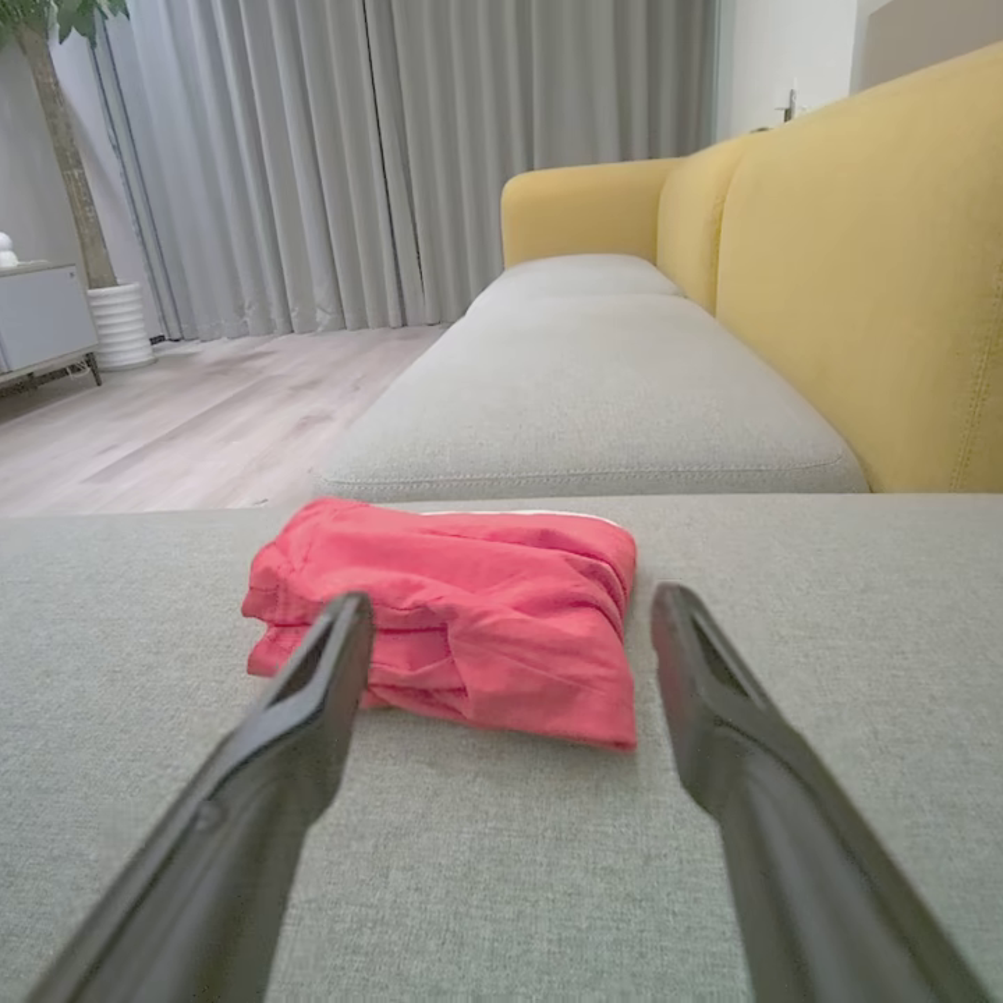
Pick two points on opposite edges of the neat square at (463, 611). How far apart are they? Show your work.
Real span ≈ 15.2 cm
Opposite edges: (248, 581), (623, 634)
Span in pixels = √((623 − 248)² + (634 − 581)²) = 379 px
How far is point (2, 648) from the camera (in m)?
0.345
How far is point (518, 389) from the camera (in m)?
0.793
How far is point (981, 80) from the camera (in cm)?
54.0
